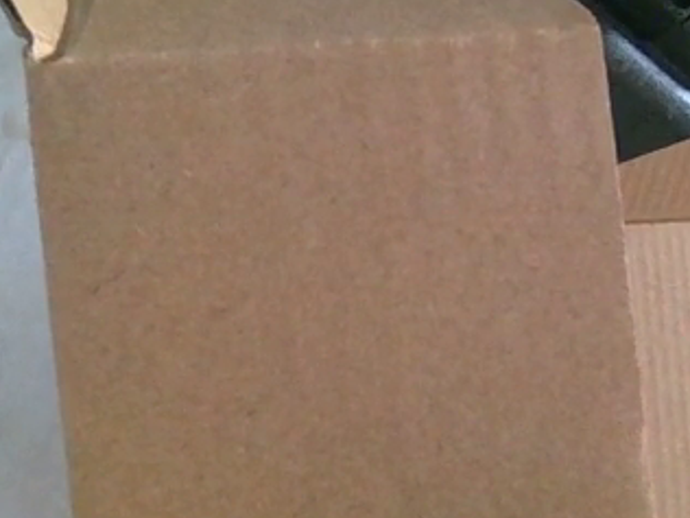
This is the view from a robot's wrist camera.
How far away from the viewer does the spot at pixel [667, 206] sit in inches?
around 9.9 inches
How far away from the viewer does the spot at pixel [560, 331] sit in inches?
around 2.9 inches
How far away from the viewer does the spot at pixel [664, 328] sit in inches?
around 9.8 inches
